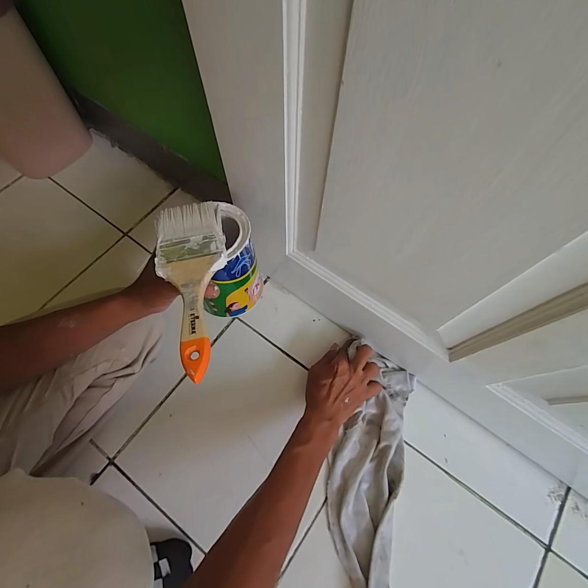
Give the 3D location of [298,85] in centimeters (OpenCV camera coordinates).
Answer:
(0.3, -16.5, 24.8)

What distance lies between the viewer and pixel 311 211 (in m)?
0.37

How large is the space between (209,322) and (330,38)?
0.47 metres

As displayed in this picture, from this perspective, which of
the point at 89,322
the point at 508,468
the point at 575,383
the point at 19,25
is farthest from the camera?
the point at 19,25

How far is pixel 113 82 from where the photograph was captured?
65.9 cm

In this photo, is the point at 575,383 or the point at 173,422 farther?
the point at 173,422

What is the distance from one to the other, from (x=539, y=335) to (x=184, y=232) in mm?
362

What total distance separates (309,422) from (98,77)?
0.79 metres

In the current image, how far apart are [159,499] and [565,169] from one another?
59.0 centimetres

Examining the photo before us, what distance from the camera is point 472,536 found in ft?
1.51

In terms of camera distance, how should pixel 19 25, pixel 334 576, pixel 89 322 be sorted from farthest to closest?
1. pixel 19 25
2. pixel 334 576
3. pixel 89 322

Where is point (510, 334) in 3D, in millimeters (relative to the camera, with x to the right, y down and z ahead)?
(210, 40, 304)

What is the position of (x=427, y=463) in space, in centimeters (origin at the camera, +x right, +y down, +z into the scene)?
(21.5, 27.3, 50.4)

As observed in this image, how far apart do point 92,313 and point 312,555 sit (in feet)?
1.52

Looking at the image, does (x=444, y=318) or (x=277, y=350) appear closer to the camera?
(x=444, y=318)

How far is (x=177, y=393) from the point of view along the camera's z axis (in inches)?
21.13

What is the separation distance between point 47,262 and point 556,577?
100.5 cm

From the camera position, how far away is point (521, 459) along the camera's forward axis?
49.9 cm

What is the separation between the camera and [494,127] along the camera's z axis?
17.8cm

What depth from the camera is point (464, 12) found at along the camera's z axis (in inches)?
5.96

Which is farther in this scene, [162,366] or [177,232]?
[162,366]

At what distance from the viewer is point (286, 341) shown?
578mm

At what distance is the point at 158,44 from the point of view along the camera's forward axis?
1.834 ft
